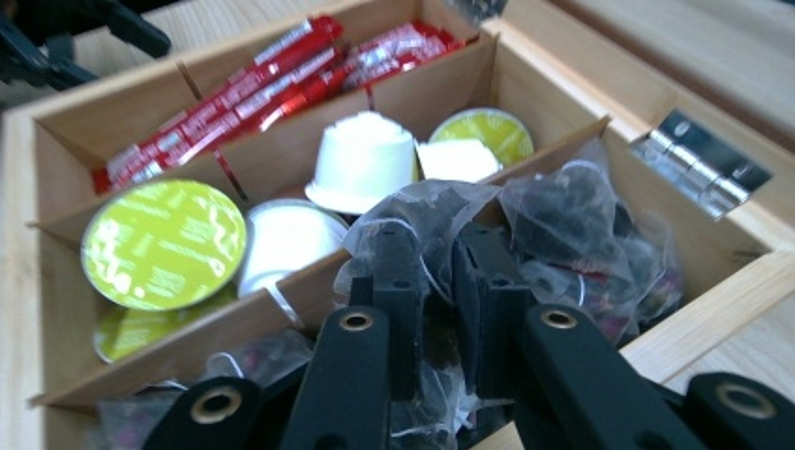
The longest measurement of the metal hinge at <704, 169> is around 37 millimeters.
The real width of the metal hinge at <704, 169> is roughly 21 millimeters.
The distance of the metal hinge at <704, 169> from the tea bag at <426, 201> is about 106 millimeters.
